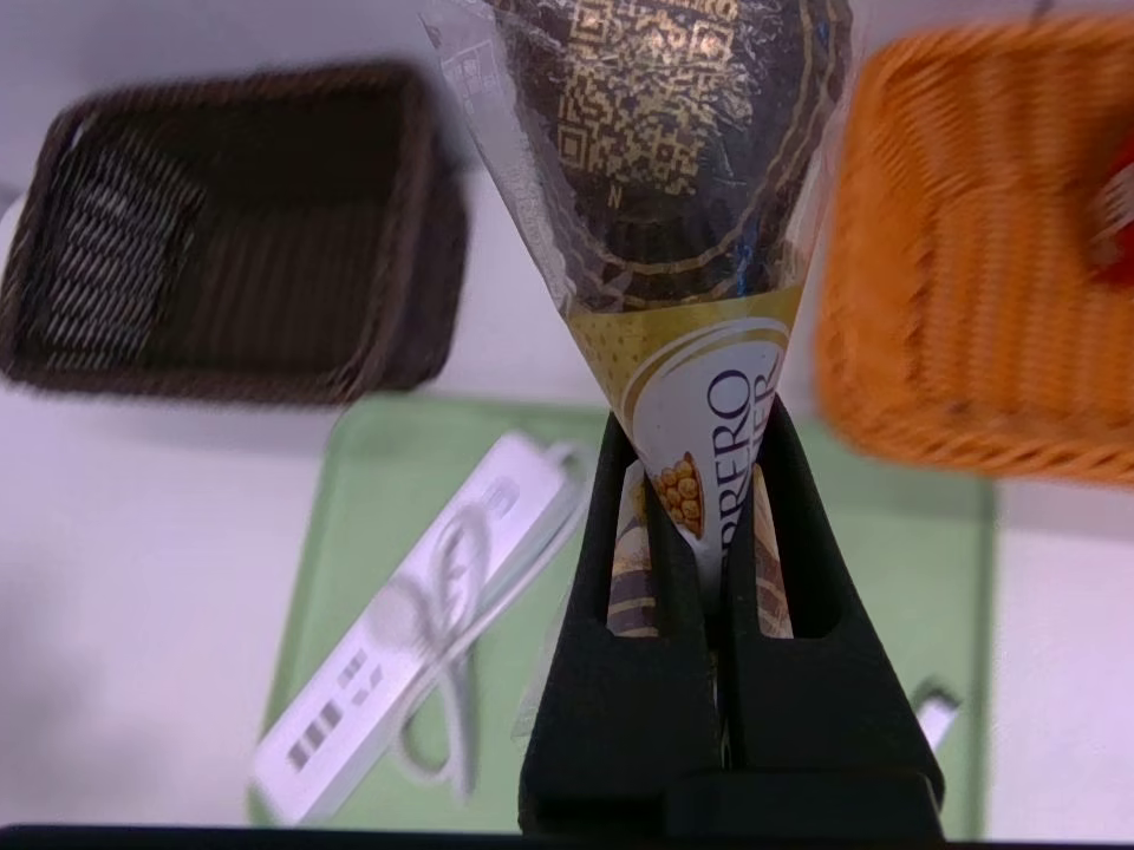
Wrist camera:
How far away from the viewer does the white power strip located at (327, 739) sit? 40.4 cm
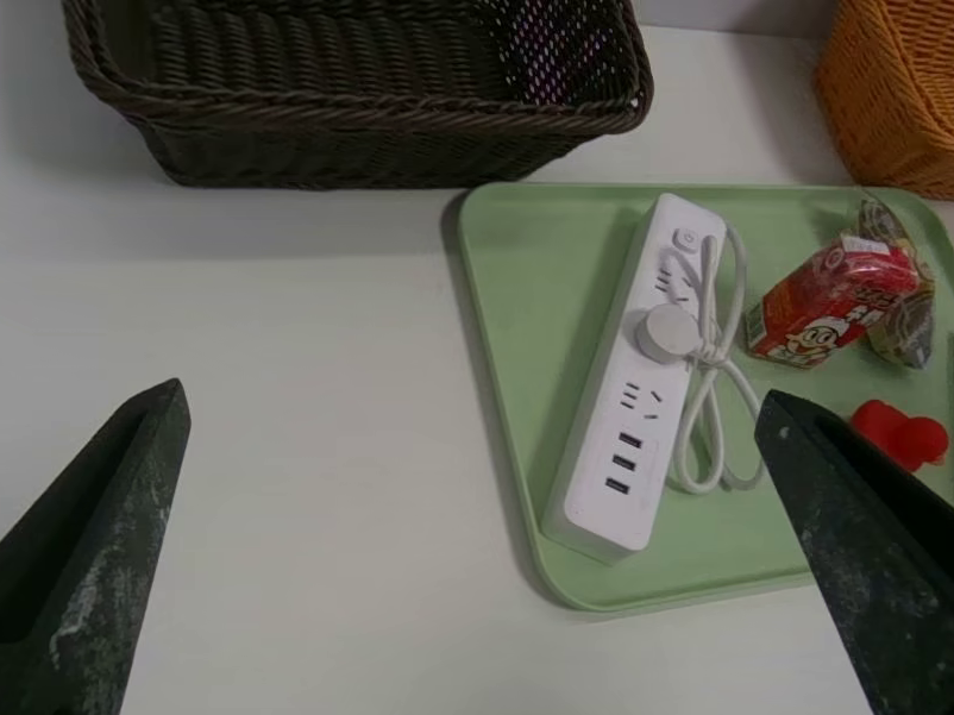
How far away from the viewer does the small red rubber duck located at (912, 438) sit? 44.3 cm
